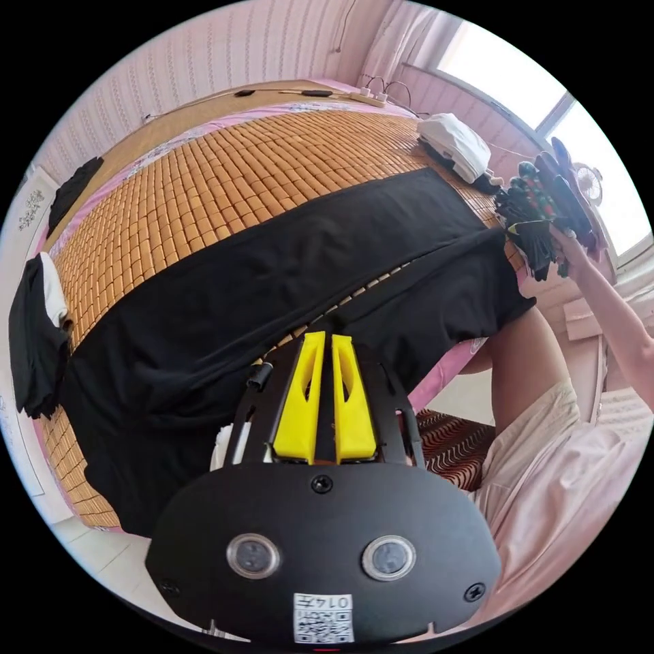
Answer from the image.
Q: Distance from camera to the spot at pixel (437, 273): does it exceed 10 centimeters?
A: Yes
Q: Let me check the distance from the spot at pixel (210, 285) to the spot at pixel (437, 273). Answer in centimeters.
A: 35.1 centimeters
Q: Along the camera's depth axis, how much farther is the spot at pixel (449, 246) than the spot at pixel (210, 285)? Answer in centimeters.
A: 7.0 centimeters
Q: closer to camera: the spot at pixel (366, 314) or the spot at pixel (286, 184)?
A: The spot at pixel (366, 314)
